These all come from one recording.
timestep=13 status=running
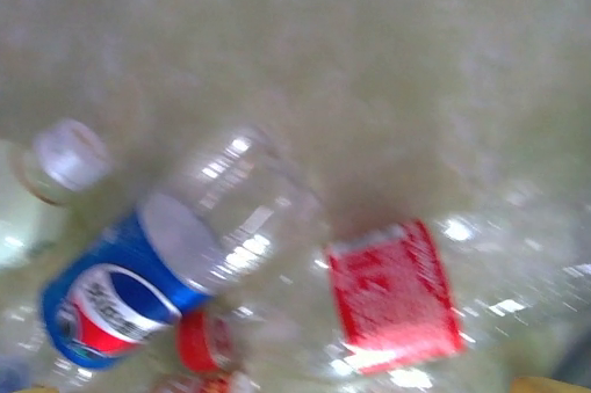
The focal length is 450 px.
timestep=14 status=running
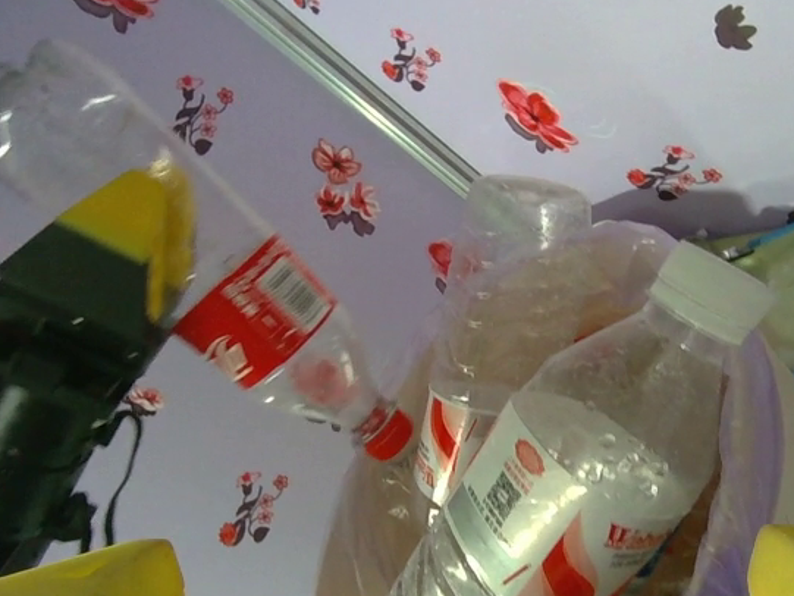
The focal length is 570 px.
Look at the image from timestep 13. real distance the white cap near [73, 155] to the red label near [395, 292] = 15.4 centimetres
